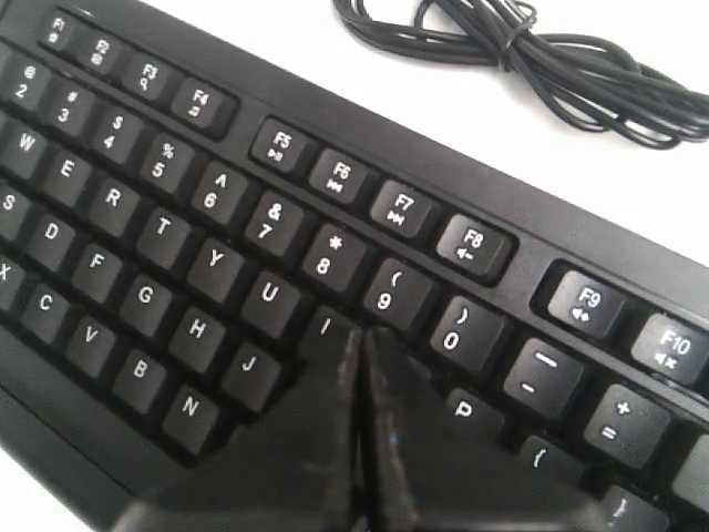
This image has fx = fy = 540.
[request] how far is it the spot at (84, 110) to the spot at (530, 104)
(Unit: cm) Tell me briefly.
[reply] 13.1cm or so.
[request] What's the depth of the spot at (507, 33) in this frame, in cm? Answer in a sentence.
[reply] The spot at (507, 33) sits about 14.8cm away.
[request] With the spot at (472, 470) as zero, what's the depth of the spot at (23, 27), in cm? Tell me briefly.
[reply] Around 11.5cm deeper.
